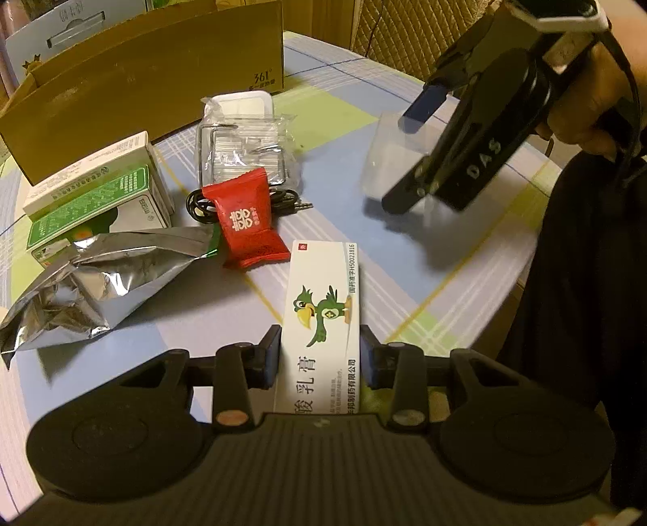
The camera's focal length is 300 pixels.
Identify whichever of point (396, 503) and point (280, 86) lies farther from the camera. point (280, 86)
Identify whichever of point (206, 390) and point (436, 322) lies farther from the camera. point (436, 322)
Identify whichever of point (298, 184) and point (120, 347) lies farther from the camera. point (298, 184)
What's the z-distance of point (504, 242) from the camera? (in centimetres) approximately 22.2cm
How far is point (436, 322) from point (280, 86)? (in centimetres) approximately 33.7cm
